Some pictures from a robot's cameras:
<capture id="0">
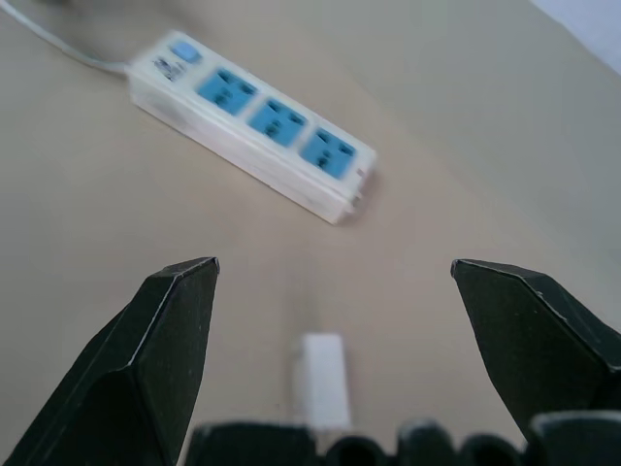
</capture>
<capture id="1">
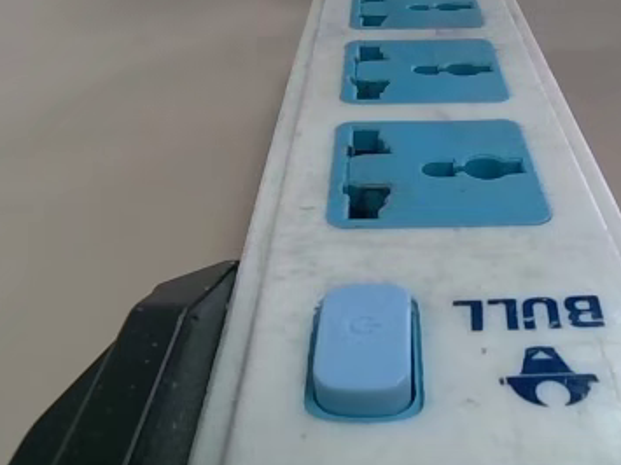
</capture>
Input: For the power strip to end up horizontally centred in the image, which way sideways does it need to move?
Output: Left.
